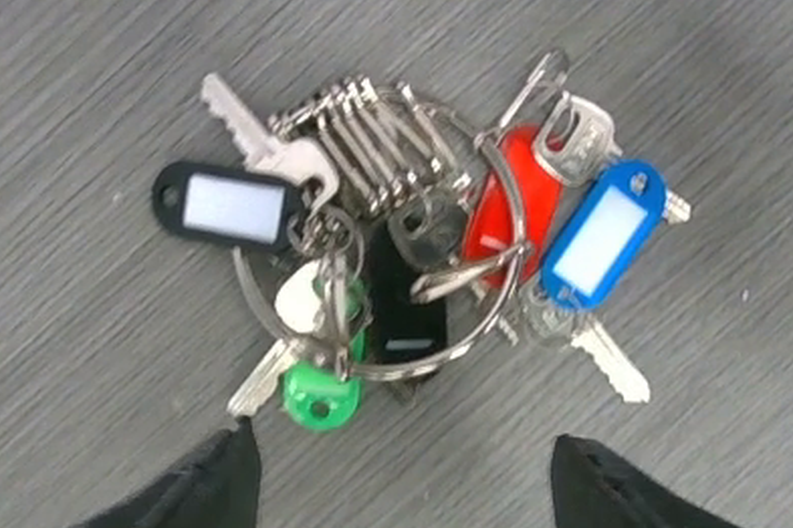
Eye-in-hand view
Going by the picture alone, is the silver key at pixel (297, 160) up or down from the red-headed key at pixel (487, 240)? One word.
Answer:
up
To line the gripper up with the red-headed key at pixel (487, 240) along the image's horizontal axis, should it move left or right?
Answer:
right
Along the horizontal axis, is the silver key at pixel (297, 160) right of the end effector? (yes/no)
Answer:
No.
